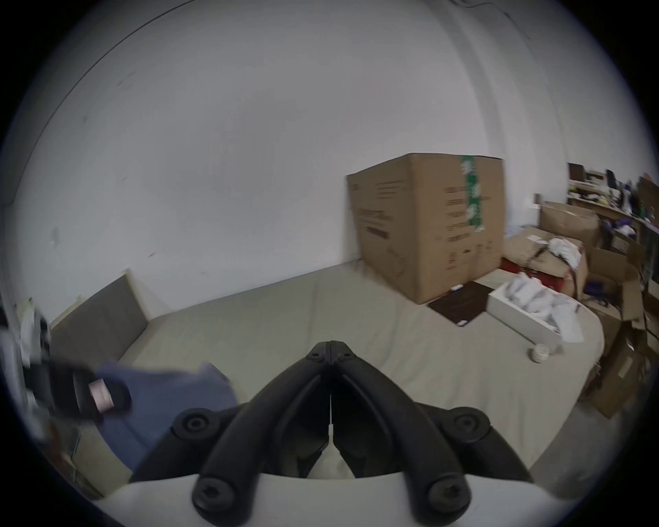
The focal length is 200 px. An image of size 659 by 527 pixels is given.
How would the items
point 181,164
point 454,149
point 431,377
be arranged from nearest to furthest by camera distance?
point 431,377, point 181,164, point 454,149

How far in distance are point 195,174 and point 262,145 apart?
402mm

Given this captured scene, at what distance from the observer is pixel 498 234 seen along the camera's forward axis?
61.6 centimetres

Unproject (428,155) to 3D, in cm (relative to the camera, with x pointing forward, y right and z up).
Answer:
(46.6, 29.1, 31.7)

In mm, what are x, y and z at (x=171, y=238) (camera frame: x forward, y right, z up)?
(887, -917, 145)

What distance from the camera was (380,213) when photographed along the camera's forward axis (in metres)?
0.757

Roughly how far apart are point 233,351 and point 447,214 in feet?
2.754

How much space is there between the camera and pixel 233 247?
39.28 inches

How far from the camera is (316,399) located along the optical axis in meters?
0.072

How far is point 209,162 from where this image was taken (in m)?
0.829

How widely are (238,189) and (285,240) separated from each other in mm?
385

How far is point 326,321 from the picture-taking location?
65.0cm

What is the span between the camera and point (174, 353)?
578 millimetres

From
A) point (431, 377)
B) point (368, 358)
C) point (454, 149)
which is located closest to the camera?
point (431, 377)

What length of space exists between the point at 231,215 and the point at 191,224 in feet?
0.831

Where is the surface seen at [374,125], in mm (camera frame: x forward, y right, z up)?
(945, 267, 821)

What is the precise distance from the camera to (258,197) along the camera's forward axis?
37.62 inches

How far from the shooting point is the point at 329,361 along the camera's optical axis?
0.086 m

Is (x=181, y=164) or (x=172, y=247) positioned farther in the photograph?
(x=172, y=247)

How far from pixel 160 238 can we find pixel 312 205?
940mm

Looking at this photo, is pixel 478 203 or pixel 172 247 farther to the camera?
pixel 172 247

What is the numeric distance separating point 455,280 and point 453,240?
0.525 feet
